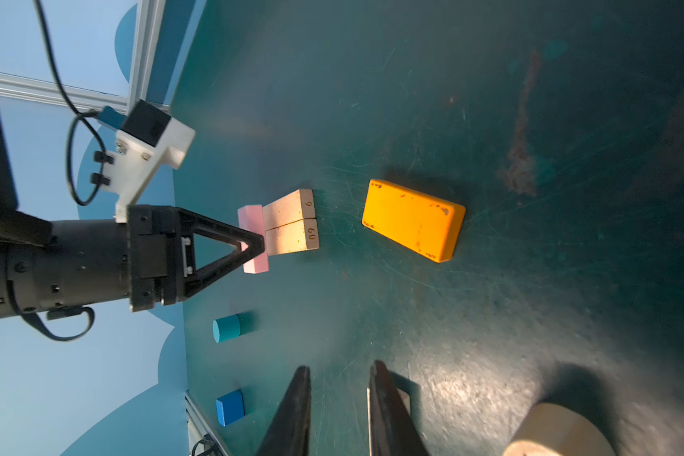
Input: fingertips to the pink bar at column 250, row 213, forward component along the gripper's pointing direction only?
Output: Something like 17.4 centimetres.
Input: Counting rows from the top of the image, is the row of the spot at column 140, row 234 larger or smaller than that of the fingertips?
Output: The row number is smaller for the spot at column 140, row 234.
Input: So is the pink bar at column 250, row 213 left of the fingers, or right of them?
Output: Confirmed: left.
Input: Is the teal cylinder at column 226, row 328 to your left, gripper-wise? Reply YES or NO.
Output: YES.
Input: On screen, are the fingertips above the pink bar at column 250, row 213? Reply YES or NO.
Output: NO.
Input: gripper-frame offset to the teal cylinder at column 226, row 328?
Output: You'd move 14.8 centimetres left, 20.8 centimetres down and 21.9 centimetres forward.
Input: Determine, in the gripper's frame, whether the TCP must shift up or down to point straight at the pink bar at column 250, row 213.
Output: To aim directly at the pink bar at column 250, row 213, the end effector must shift, in its own frame, down.
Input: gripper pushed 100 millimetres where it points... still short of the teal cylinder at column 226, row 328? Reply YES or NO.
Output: YES.
